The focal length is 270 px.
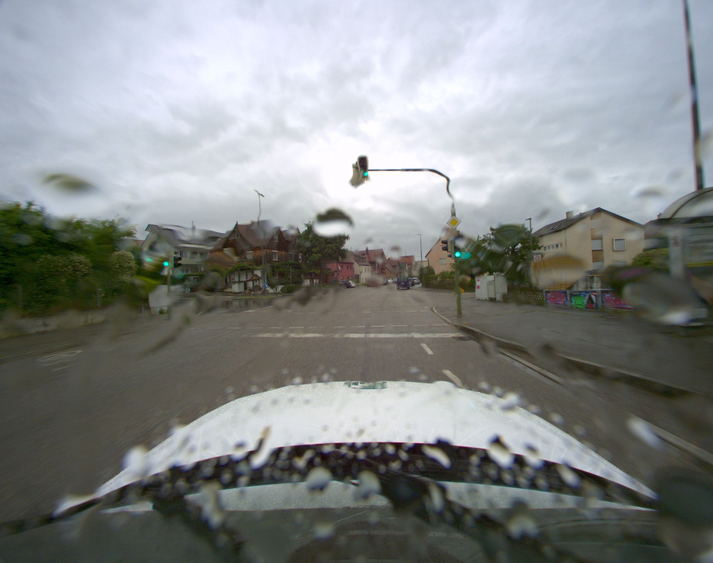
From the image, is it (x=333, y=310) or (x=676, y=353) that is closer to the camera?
(x=676, y=353)

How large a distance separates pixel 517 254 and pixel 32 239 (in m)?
37.7

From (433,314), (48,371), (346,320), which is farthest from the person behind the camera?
(433,314)

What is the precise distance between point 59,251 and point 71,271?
3.51 feet

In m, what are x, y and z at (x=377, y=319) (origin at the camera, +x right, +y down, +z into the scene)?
(0.62, 1.52, 10.31)

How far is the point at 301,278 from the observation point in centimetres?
4269

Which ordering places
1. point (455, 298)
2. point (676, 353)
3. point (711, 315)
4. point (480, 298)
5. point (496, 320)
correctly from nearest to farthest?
point (676, 353) → point (711, 315) → point (496, 320) → point (480, 298) → point (455, 298)

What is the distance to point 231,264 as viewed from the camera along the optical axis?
1386 inches

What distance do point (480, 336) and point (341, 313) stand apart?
7.10m

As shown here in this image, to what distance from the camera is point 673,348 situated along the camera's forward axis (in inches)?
181

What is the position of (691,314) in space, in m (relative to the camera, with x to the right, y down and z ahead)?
(6.66, 0.69, 5.38)

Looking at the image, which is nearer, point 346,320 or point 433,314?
point 346,320

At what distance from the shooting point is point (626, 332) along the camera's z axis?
5.89 metres

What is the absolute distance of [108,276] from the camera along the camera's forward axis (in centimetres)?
1232

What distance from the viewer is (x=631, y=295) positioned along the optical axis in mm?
8141

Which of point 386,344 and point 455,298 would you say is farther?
point 455,298

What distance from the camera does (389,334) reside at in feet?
24.8

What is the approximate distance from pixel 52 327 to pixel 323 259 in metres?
31.3

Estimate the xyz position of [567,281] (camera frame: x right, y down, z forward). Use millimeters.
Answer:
(13694, 137, 17733)

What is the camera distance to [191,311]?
14546 millimetres

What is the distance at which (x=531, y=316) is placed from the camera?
355 inches

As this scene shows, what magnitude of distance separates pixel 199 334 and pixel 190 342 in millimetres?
1044

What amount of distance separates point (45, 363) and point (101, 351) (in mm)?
991
